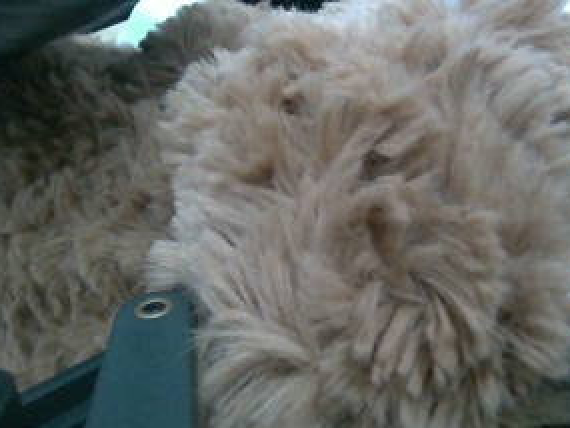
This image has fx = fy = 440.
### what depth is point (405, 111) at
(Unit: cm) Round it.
Estimated at 7cm.

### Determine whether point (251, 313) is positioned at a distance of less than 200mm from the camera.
yes

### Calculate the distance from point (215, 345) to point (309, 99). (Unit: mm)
~46mm

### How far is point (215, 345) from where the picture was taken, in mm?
I'd estimate 75mm.

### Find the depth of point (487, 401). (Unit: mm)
The depth is 65mm.

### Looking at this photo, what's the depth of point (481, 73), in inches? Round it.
Around 3in.

